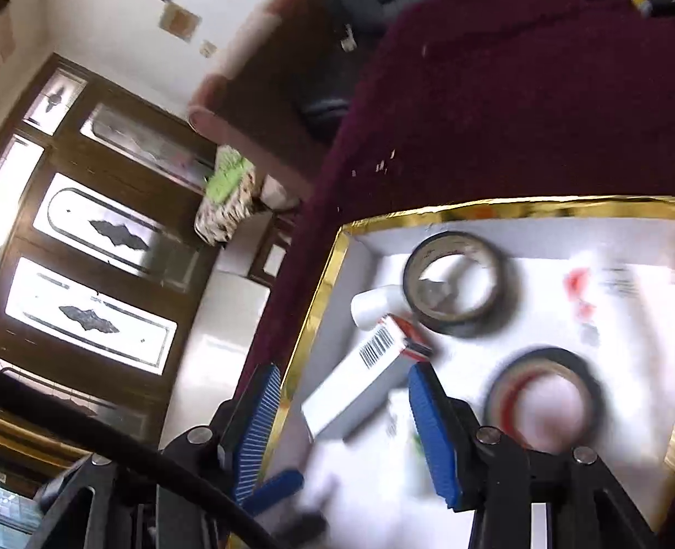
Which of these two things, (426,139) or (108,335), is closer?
(426,139)

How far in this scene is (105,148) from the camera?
2226 mm

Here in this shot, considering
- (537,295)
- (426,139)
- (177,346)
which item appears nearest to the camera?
(537,295)

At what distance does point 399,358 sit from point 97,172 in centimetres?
300.1

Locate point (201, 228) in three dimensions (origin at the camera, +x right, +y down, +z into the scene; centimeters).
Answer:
(-99.4, -33.8, 233.8)

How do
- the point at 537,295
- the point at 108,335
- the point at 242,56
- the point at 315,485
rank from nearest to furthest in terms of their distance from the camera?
the point at 537,295
the point at 315,485
the point at 242,56
the point at 108,335

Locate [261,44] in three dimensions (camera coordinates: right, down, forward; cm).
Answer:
(-29.4, -88.8, 107.7)

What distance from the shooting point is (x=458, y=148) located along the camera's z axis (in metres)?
0.25

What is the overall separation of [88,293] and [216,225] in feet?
4.36

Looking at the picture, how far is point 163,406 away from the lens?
101.87 inches

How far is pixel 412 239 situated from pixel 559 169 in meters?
0.11

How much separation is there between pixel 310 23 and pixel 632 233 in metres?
1.54

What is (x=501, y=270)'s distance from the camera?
0.17 meters

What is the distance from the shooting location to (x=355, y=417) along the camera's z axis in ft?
0.65

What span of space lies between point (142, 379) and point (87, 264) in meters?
1.08

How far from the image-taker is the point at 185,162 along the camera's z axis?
105.94 inches

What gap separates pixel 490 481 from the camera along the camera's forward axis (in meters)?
0.06

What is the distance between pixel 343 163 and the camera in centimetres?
36.1

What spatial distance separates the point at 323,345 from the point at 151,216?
2.84 metres

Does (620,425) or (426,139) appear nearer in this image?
(620,425)

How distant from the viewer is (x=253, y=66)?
107.0 centimetres

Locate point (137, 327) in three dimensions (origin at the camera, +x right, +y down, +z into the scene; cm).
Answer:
(-168.7, 43.3, 250.2)

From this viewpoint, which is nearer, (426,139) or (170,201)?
(426,139)
